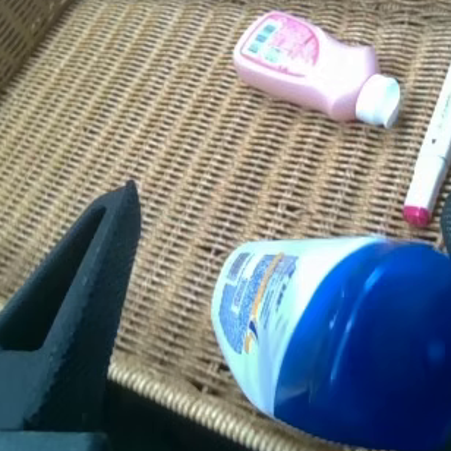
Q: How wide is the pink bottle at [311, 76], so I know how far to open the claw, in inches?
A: around 1.7 in
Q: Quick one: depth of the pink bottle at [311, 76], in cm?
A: around 28.5 cm
